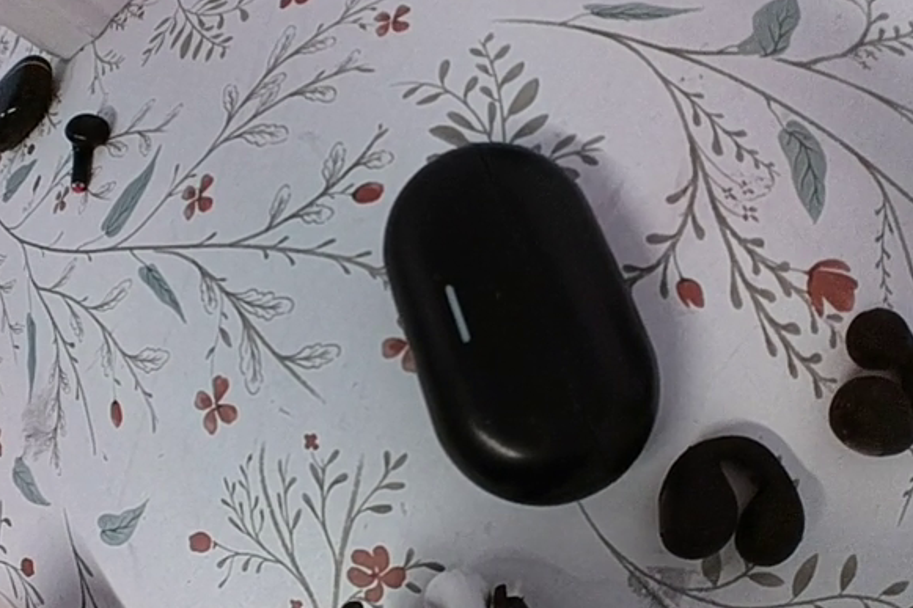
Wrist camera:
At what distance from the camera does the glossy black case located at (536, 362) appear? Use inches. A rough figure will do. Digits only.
3
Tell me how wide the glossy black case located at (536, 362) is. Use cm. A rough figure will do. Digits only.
4
